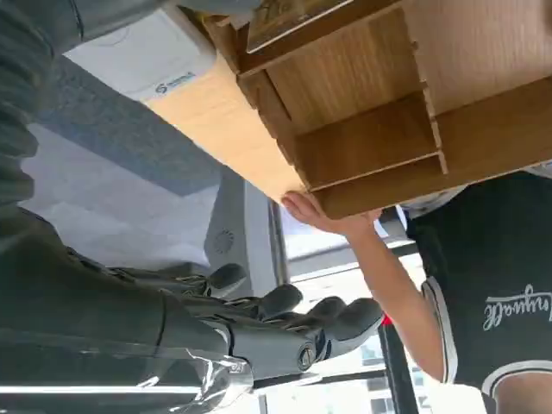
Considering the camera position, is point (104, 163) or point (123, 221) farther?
point (123, 221)

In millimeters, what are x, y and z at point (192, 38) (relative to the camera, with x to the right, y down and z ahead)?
(-58, -119, 264)

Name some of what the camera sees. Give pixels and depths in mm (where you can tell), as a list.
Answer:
- tray [436,111]
- white sensor box [135,52]: 266 mm

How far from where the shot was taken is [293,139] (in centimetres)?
29.3

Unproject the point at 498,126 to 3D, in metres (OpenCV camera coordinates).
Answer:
(0.163, -0.059, 0.268)

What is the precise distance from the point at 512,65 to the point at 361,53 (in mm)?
108

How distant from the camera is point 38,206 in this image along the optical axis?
2.210 meters

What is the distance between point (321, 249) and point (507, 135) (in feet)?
11.880

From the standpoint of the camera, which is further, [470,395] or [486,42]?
[470,395]

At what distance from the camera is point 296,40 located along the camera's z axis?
0.696 ft

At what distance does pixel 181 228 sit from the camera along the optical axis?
9.111 ft

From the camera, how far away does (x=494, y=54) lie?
254 millimetres

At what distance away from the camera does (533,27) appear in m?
0.239

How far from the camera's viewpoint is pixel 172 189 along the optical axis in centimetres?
217.8

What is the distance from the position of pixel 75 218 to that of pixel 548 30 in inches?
103.08

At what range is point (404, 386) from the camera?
3.196 meters

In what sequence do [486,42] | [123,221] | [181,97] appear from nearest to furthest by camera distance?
[486,42] → [181,97] → [123,221]

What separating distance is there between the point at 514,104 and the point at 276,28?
202mm
